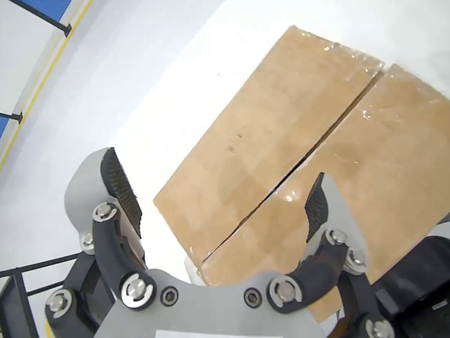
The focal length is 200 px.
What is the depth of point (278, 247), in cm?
20.7
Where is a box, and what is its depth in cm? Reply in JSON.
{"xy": [301, 136], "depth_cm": 21.8}
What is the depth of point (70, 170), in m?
1.848
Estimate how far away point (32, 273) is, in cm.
199.4
